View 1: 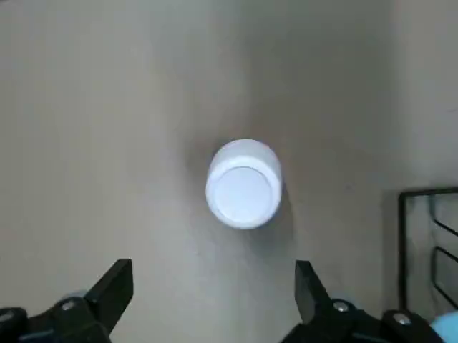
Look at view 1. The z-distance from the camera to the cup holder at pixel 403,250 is 29 centimeters.
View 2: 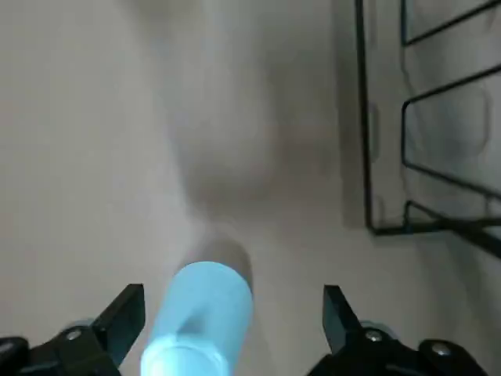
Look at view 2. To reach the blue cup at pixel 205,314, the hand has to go left.
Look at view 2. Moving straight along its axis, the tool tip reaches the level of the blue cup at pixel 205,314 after 4 centimeters.
